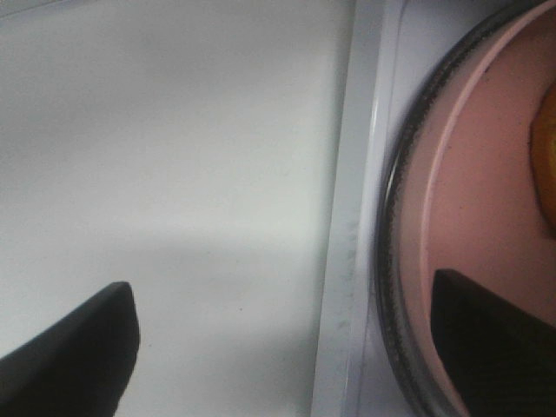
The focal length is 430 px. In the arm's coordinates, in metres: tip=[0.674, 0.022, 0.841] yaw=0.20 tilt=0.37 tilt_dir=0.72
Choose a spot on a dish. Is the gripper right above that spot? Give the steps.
Dish: pixel (473, 174)
Where the gripper would land: (209, 222)
Error right in the image ≈ 0.108 m
Error up in the image ≈ 0.027 m
Image right, in the arm's axes = (cos(yaw), sin(yaw)) = (cos(0.20), sin(0.20)) = (0.980, 0.199)
Image up, in the arm's axes = (-sin(yaw), cos(yaw)) = (-0.199, 0.980)
Move = error right × image right + error up × image up = 0.108 × (0.980, 0.199) + 0.027 × (-0.199, 0.980) = (0.100, 0.048) m
Goal = tip + move = (0.674, 0.022) + (0.100, 0.048) = (0.774, 0.070) m
Length of the move = √(0.100² + 0.048²) = 0.111 m
Lined up (within 0.02 m)? 0.111 ≥ 0.02, so no
